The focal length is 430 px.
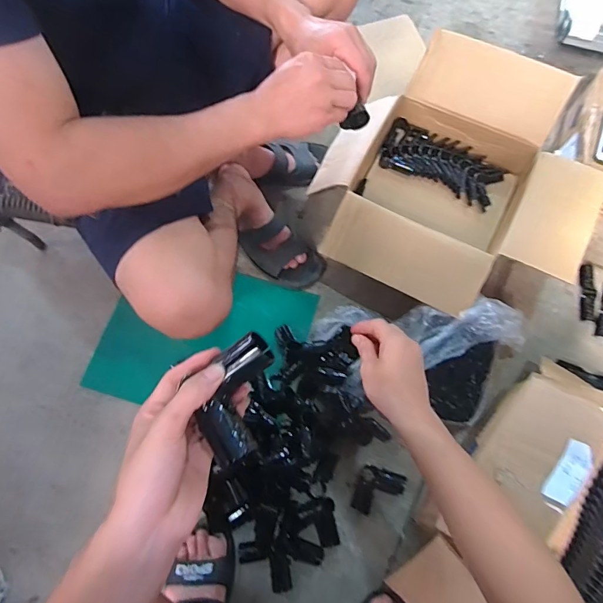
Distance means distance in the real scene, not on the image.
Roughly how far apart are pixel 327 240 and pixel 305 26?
1.194ft

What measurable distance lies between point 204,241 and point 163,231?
52 mm

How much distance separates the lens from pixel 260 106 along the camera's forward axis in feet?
1.719

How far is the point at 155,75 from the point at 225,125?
20.8 centimetres

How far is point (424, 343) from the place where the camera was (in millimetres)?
778

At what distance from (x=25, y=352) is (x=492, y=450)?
878 millimetres

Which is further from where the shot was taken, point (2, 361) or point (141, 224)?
point (2, 361)

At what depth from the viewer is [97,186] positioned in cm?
46.9

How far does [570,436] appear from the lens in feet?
2.033

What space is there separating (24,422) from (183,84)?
2.231 ft

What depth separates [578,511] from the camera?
695mm

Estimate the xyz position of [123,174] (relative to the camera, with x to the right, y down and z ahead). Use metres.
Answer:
(-0.195, -0.139, 0.473)

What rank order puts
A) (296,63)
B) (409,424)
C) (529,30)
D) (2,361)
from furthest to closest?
(529,30) → (2,361) → (296,63) → (409,424)

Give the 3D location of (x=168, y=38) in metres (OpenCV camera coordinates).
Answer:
(-0.192, -0.379, 0.621)

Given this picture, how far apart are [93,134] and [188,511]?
0.376 metres

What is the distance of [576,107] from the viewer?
991 mm

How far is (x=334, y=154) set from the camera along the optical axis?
3.054 ft

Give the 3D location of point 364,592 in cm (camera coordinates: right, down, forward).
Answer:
(10.8, 50.0, 74.2)

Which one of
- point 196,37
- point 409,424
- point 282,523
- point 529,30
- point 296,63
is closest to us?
point 409,424

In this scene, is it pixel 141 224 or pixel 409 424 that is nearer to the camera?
pixel 409 424

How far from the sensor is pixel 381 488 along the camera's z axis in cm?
76.5

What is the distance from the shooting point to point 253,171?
3.085ft

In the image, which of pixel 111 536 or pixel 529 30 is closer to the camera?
pixel 111 536
